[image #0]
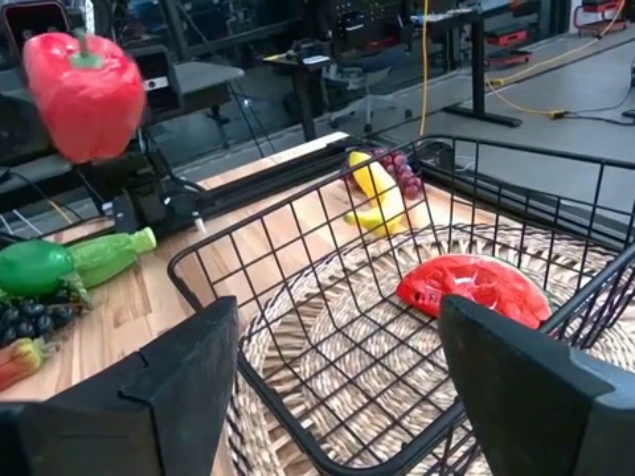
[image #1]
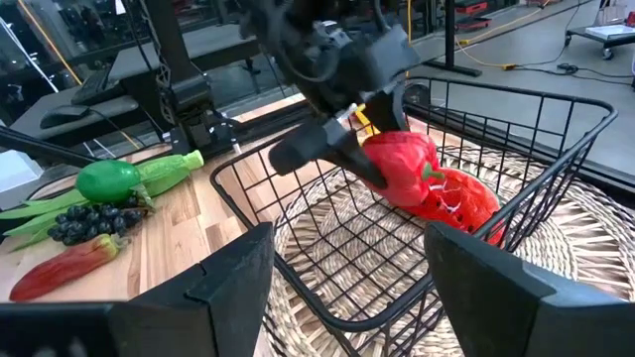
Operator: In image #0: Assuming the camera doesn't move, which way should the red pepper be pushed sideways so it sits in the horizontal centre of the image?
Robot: right
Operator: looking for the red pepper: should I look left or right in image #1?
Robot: left
